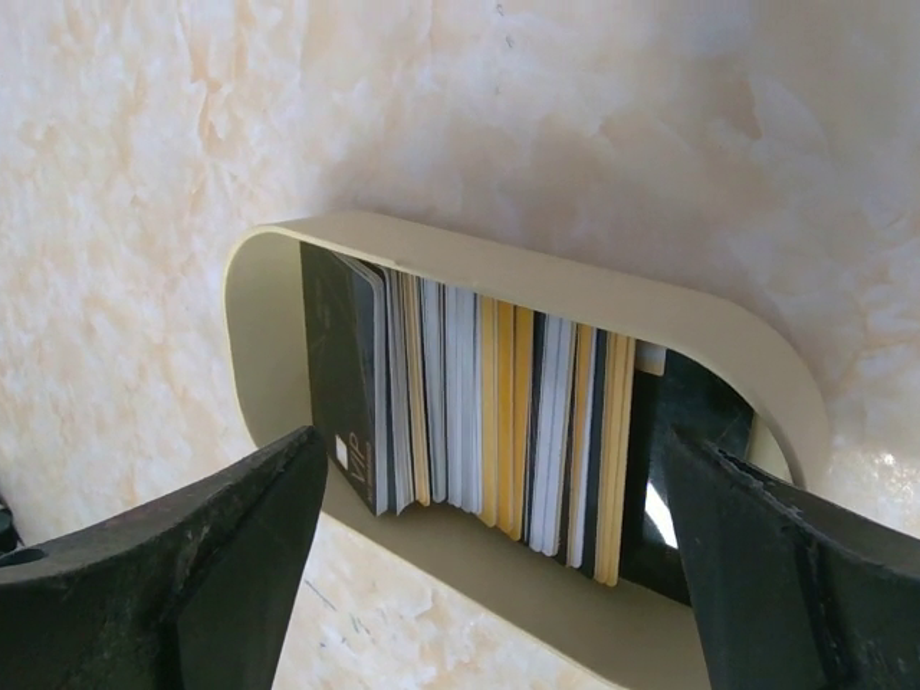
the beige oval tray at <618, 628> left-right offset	right: 3.4 cm
